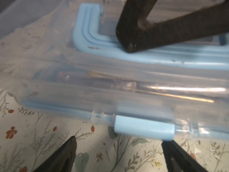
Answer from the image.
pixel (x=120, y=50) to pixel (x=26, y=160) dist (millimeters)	196
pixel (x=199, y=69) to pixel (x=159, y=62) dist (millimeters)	26
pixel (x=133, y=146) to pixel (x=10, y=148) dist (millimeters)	186
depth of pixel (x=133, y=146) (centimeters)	14
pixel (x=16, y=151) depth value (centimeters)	15
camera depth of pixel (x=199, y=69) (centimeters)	6
